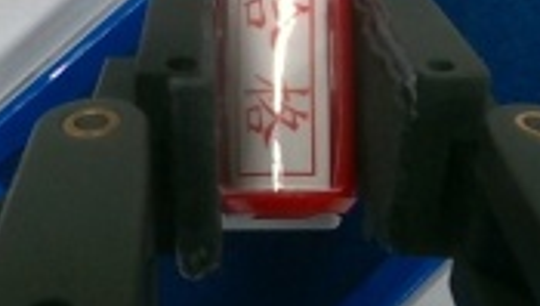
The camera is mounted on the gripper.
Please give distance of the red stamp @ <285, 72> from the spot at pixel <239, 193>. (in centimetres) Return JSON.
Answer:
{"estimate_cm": 2.0}
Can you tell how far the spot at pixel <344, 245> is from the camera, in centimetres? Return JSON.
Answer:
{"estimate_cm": 13.5}
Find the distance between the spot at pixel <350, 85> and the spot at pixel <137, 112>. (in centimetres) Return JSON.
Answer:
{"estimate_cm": 3.9}
